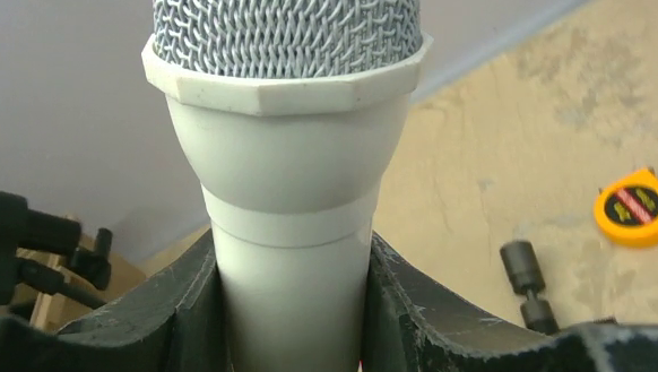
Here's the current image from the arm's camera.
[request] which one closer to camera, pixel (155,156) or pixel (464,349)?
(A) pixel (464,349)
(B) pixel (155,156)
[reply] A
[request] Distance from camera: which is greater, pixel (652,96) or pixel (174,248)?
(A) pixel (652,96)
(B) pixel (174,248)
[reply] B
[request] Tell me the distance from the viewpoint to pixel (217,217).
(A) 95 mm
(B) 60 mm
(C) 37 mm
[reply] A
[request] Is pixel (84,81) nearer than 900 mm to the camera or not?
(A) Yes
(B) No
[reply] A
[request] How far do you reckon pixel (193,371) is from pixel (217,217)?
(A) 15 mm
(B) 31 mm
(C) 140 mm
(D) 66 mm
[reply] B
